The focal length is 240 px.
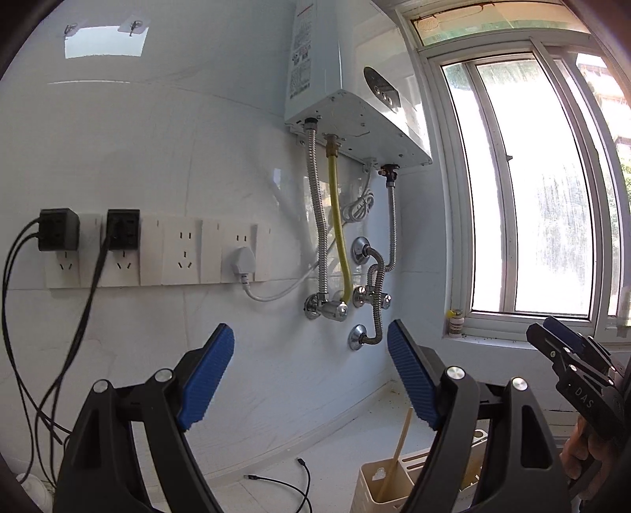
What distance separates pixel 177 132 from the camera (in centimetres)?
27.0

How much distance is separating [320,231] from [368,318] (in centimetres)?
28.9

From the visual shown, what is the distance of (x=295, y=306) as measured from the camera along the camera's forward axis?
431 millimetres

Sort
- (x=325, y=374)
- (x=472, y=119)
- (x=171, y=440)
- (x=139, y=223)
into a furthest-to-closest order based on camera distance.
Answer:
(x=472, y=119)
(x=325, y=374)
(x=139, y=223)
(x=171, y=440)

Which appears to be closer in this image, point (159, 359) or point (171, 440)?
point (171, 440)

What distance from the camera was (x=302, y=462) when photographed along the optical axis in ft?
1.28

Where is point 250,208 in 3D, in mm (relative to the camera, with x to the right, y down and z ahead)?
(-97, -88, 362)

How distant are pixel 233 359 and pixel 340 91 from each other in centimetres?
42.9

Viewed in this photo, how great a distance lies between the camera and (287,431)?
0.42 metres

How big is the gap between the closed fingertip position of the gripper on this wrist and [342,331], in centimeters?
41.4

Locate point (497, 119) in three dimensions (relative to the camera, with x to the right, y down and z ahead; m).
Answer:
(0.619, -0.487, 0.520)

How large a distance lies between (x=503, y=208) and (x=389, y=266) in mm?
434

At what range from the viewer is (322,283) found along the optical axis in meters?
0.44

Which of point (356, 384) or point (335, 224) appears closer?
point (335, 224)

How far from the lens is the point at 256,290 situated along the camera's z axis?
37.4cm

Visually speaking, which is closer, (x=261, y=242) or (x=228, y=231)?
(x=228, y=231)

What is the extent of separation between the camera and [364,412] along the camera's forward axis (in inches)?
23.27

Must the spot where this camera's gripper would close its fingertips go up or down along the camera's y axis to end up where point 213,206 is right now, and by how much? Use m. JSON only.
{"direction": "up", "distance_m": 0.118}

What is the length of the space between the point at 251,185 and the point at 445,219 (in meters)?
0.53

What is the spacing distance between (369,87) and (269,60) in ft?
0.77

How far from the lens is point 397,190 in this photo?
2.277 feet

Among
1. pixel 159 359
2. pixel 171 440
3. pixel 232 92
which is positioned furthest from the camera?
pixel 232 92

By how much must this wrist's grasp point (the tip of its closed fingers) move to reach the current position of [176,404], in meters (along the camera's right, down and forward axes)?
(-0.046, 0.013, -0.067)

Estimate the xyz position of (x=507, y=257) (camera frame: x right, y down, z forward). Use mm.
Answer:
(578, -22, 546)

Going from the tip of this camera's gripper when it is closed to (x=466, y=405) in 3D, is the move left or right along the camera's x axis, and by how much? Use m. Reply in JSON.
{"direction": "right", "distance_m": 0.049}

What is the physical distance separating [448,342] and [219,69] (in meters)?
0.84

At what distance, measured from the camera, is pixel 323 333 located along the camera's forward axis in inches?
19.00
